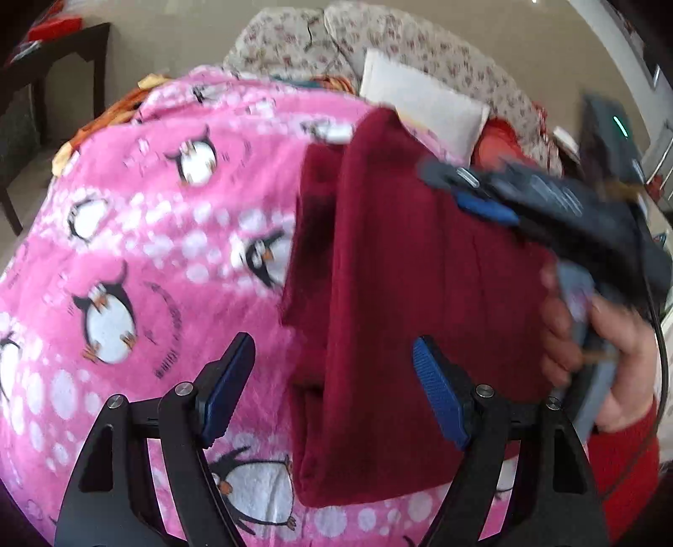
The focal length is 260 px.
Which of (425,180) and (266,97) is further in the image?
(266,97)

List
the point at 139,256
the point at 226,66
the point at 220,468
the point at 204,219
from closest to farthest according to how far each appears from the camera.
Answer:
the point at 220,468
the point at 139,256
the point at 204,219
the point at 226,66

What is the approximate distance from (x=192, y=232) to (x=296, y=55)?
0.71m

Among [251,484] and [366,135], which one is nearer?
[251,484]

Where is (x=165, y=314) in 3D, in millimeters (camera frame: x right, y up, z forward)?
(-88, -20, 114)

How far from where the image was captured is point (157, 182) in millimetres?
157

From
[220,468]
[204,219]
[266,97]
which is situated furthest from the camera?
[266,97]

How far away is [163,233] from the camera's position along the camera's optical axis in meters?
0.14

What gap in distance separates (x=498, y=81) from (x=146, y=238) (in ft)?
3.40

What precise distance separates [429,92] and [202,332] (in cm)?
75.9

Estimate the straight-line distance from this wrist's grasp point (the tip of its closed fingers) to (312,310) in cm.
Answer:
2.0

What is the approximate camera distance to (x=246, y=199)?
0.518 ft

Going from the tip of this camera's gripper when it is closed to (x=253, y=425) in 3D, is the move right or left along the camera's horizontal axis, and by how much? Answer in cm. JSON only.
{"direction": "left", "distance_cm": 4.1}

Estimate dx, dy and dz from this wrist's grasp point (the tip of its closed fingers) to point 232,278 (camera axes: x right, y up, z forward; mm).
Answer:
(-59, 33, 14)

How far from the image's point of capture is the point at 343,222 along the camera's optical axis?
4.70 inches

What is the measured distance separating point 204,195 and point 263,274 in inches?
2.82

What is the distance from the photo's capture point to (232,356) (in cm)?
9.3

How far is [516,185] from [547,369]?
0.13 meters

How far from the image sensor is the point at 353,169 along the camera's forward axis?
132 mm

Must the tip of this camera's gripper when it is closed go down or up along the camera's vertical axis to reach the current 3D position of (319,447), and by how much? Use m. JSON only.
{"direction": "down", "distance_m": 0.050}

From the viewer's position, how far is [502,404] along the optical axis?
0.202 ft

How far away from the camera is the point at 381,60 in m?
0.53

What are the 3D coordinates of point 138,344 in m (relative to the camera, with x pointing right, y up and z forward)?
(-0.097, -0.034, 0.099)

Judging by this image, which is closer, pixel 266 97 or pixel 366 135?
pixel 366 135

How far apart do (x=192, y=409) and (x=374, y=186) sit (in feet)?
0.44

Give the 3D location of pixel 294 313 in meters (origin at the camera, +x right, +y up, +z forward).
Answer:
(-0.019, -0.019, 0.127)

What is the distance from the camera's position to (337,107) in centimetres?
23.9
